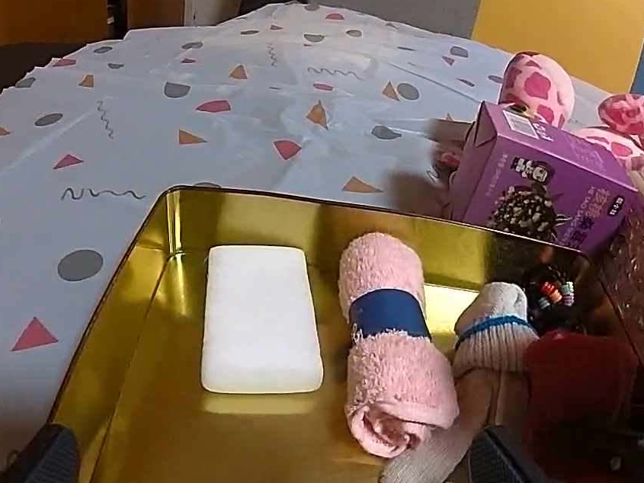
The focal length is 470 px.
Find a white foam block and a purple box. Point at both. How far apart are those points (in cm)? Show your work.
White foam block: pixel (259, 330), depth ≈ 22.6 cm
Purple box: pixel (545, 185), depth ≈ 25.4 cm
Difference in the image plane ≈ 19.7 cm
Depth difference = 25.4 - 22.6 = 2.8 cm
Straight-line distance = √(difference in the image plane² + depth difference²) = √(19.7² + 2.8²) = 19.9 cm
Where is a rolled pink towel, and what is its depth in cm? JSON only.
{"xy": [392, 345], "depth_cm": 20.4}
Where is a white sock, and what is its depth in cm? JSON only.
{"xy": [476, 368], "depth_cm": 20.7}
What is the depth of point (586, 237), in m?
0.269
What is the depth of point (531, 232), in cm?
28.0
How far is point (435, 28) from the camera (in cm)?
82.2
